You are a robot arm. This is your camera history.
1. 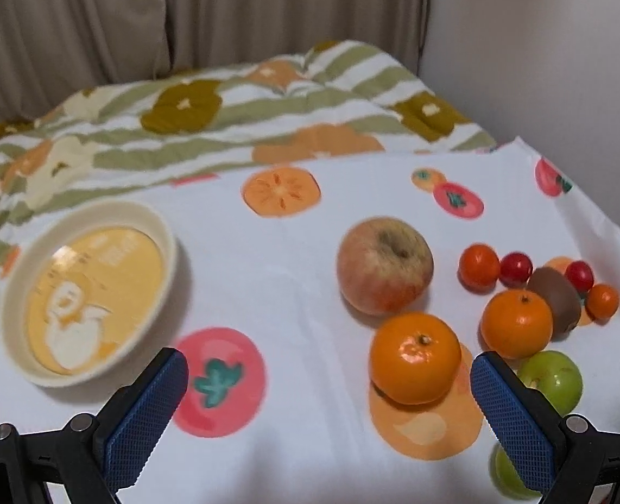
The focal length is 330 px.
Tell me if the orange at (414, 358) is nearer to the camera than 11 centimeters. No
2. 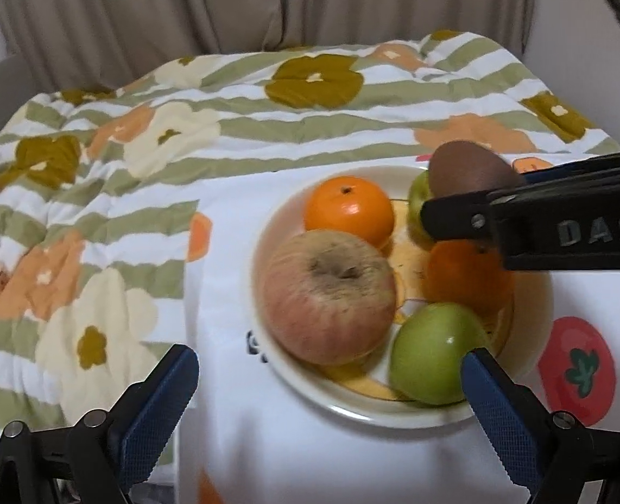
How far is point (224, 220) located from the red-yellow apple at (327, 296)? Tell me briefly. 16.4 centimeters or so.
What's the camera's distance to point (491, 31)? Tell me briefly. Roughly 105.3 centimeters from the viewpoint.
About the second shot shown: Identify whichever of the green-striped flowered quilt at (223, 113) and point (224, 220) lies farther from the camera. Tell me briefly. The green-striped flowered quilt at (223, 113), it's more distant.
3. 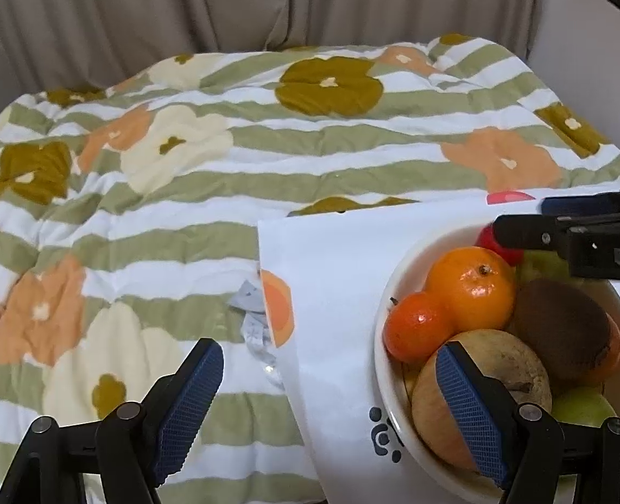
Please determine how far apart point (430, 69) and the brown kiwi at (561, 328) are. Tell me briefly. My estimate is 101.0 centimeters.
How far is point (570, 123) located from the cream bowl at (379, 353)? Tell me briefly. I get 95.8 centimeters.
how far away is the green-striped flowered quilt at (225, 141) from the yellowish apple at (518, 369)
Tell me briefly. Straight line: 63.4 centimeters.
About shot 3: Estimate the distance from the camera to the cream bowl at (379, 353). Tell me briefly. 16.8 centimeters, roughly.
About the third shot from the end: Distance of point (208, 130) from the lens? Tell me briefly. 79.3 centimeters from the camera.
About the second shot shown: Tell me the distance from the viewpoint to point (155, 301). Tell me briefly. Looks like 47.5 centimeters.
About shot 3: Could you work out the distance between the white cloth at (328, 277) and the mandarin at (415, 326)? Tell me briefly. Roughly 9.8 centimeters.
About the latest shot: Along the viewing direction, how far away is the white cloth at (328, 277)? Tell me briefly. Roughly 23.8 centimeters from the viewpoint.
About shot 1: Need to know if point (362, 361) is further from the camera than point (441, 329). Yes
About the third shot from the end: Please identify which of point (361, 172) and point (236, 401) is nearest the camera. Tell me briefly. Point (236, 401) is in front.
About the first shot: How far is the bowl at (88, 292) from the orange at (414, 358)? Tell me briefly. ~27.8 centimeters
